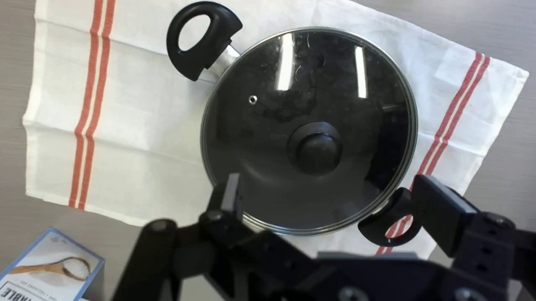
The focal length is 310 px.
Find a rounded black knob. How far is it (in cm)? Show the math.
Pixel: (319, 149)
Endpoints: (295, 154), (340, 154)
Size in the image = 340 - 295 = 45 px
Physical size ≈ 5.2 cm
Distance = focal length × physical size / size in the image = 310 × 5.2 / 45 = 35.8 cm
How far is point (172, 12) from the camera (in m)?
0.41
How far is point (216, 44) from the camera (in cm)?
32.9
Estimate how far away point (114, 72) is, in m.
0.43
